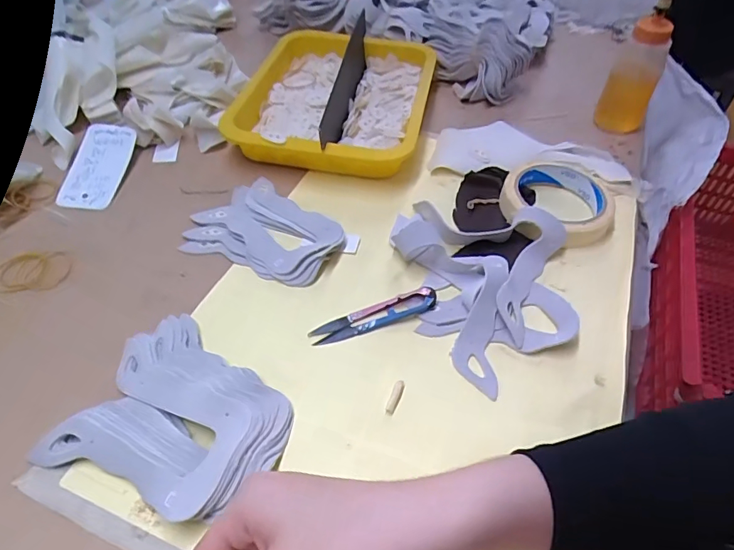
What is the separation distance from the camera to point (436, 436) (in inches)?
12.58

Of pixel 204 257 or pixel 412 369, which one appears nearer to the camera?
pixel 412 369

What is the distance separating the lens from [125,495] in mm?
294

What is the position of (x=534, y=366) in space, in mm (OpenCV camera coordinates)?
(122, 66, 354)

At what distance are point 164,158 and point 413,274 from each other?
0.295 meters

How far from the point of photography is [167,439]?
299 millimetres

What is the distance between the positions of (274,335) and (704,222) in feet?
3.291

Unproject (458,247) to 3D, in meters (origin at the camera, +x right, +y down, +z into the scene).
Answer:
(0.082, -0.024, 0.432)

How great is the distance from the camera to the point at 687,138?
0.756 meters

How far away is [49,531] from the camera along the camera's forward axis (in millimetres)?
279

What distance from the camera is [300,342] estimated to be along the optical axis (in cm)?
36.6

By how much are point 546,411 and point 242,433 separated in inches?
7.93

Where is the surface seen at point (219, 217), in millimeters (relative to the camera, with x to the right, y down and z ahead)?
(-134, -53, 443)

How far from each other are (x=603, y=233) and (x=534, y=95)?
285mm

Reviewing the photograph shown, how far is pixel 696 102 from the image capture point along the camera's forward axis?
29.28 inches

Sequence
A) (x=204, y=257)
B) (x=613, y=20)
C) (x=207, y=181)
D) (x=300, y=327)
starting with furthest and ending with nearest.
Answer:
(x=613, y=20)
(x=207, y=181)
(x=204, y=257)
(x=300, y=327)

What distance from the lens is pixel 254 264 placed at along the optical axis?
1.355 ft

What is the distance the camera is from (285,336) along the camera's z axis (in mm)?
370

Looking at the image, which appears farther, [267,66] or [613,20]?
[613,20]

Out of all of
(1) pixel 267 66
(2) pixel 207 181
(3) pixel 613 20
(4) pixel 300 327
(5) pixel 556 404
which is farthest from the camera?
(3) pixel 613 20

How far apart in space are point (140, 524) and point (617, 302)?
0.369m

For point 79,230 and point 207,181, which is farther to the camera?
point 207,181

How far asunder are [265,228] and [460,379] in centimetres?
21.6
